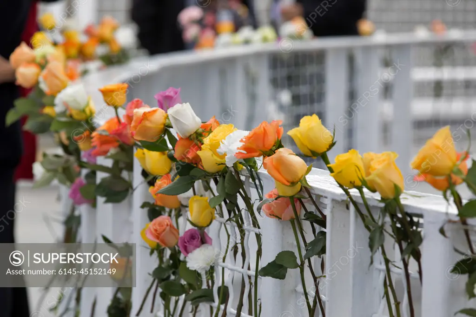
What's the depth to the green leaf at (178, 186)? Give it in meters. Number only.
1.58
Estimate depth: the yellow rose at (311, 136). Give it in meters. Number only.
1.43
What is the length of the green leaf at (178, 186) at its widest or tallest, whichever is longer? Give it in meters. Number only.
0.06
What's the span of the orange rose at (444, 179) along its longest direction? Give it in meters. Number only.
0.07
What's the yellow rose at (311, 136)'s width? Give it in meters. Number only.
0.05
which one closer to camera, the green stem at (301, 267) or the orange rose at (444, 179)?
orange rose
